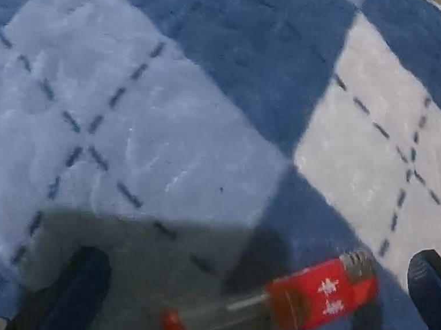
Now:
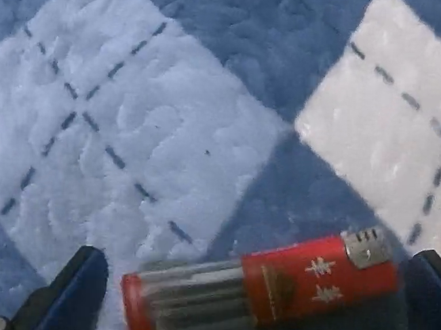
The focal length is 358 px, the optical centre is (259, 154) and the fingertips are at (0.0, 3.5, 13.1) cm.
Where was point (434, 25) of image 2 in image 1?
[400, 52]
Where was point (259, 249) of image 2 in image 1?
[276, 275]
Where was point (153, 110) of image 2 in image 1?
[162, 144]
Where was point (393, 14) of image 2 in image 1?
[368, 42]
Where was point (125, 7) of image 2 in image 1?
[117, 19]
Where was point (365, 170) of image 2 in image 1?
[348, 196]
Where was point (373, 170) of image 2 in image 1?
[354, 196]
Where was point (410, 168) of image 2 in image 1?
[381, 192]
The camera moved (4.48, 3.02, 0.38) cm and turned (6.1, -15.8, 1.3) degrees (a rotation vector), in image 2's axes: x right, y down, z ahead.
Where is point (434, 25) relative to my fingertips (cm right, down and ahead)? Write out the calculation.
In image 1: (400, 52)
Lens distortion: too large to triangulate
Depth ~ 18.4 cm
Right of the camera ~ 10.4 cm
Down from the camera ~ -7.7 cm
Offset = (right, down, depth) - fingertips = (10.4, -7.7, 18.4) - (0.0, 3.5, 13.1) = (10.4, -11.2, 5.3) cm
Would the fingertips close on that exact spot? no
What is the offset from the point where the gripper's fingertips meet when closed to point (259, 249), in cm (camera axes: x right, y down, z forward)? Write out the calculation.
In image 1: (276, 275)
Lens distortion: small
Without the rotation = (276, 275) rotated by (-6.1, 15.8, -1.3) degrees = (386, 326)
Disparity in x = 386 - 259 = 127 px
Pixels from centre = 386 - 259 = 127 px
Depth = (focal length * move right - pixels from centre * move ahead) / disparity = (358 * 4.48 - 127 * 0.38) / 127 = (1603.84 - 48.26) / 127 = 1555.58 / 127 = 12.2 cm
Right of the camera = (x - centre x) * depth / focal length = (259 - 259) * 12.2 / 358 = 0.0 cm
Down from the camera = (y - centre y) * depth / focal length = (249 - 154) * 12.2 / 358 = 3.2 cm
Offset = (right, down, depth) - fingertips = (0.0, 3.2, 12.2) - (0.0, 3.5, 13.1) = (0.0, -0.3, -0.9) cm
Would the fingertips close on that exact spot? yes
